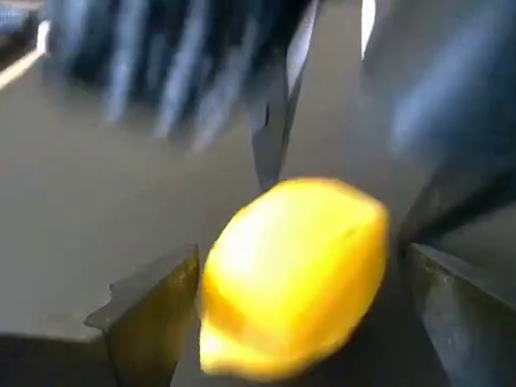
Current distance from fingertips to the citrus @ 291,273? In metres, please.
0.024 metres from the fingertips.

